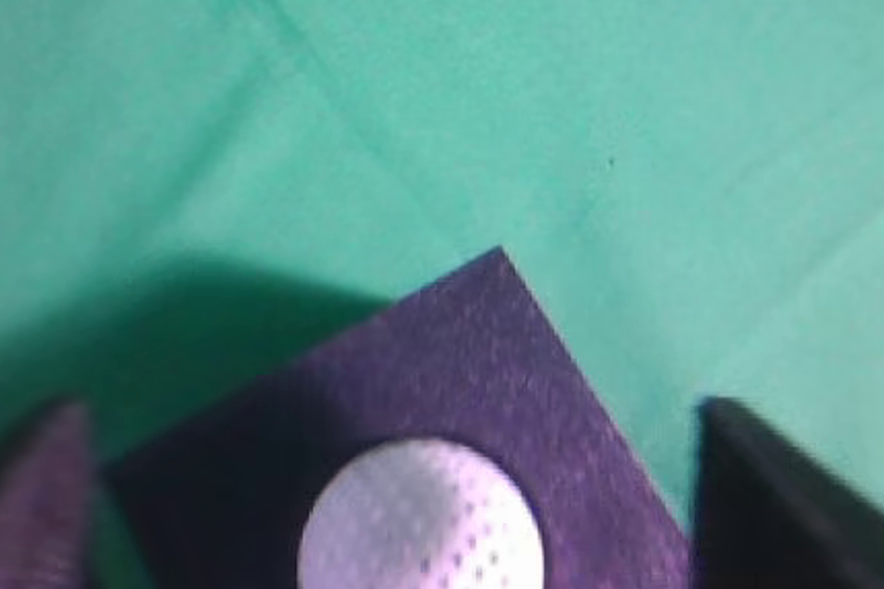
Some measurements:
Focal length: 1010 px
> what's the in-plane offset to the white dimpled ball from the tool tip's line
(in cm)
Right 0.6 cm / down 4.4 cm.
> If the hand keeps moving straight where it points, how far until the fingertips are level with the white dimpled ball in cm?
1.9 cm.
